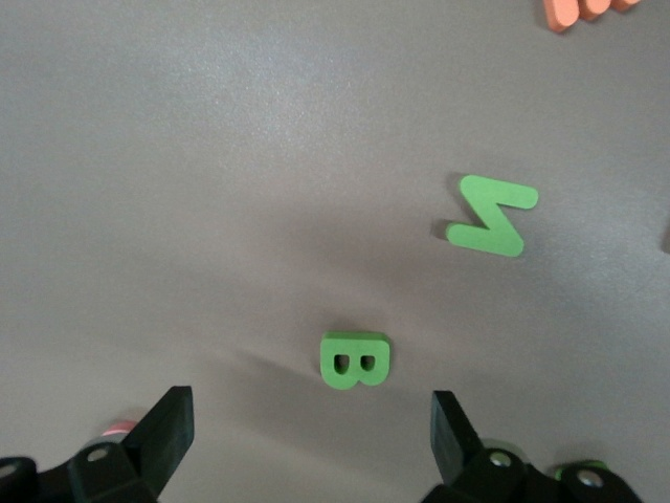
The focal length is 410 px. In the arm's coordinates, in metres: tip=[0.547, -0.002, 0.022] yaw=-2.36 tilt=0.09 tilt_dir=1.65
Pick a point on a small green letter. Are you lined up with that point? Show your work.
Small green letter: at (354, 356)
Where the gripper would land: (320, 376)
Offset right in the image ≈ 0.016 m
Offset up in the image ≈ 0.013 m
Image right, in the arm's axes = (cos(yaw), sin(yaw)) = (cos(-2.36), sin(-2.36)) = (-0.710, -0.704)
Image up, in the arm's axes = (-sin(yaw), cos(yaw)) = (0.704, -0.710)
Move = offset right × image right + offset up × image up = 0.016 × (-0.710, -0.704) + 0.013 × (0.704, -0.710) = (-0.002, -0.020) m
Goal = tip + move = (0.547, -0.002) + (-0.002, -0.020) = (0.545, -0.022) m
Length of the move = √((-0.002)² + (-0.020)²) = 0.02010 m
Lined up (within 0.02 m)? 0.02010 ≥ 0.02, so no
